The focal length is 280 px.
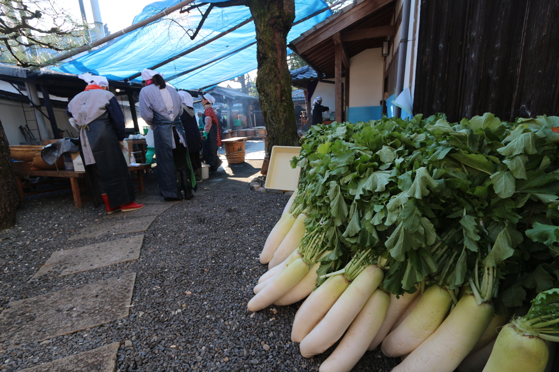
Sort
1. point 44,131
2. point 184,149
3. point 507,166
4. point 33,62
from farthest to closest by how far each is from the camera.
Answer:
point 44,131, point 33,62, point 184,149, point 507,166

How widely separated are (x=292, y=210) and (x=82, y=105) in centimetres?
358

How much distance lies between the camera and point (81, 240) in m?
3.63

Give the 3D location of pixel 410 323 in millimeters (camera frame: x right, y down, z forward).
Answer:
(657, 690, 1417)

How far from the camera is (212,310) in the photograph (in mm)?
2123

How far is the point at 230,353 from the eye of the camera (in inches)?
67.6

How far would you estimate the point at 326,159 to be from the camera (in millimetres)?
1850

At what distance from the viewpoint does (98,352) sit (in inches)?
69.1

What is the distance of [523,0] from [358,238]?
211 cm

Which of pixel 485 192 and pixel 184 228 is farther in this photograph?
pixel 184 228

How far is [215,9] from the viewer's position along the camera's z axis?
21.7 ft

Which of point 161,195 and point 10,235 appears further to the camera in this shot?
point 161,195

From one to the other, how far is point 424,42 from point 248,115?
24151 mm

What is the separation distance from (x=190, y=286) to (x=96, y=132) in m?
3.04

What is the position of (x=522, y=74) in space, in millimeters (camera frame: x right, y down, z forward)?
(1755, -808, 2047)

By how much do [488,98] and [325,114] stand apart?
39.6 feet

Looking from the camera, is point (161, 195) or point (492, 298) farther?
point (161, 195)

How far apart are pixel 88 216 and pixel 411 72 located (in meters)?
5.08

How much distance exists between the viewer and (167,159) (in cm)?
488

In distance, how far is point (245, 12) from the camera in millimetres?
7012

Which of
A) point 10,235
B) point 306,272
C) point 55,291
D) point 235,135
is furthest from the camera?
point 235,135

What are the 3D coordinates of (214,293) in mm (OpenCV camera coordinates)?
(-539, 886, 2338)

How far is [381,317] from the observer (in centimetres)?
147
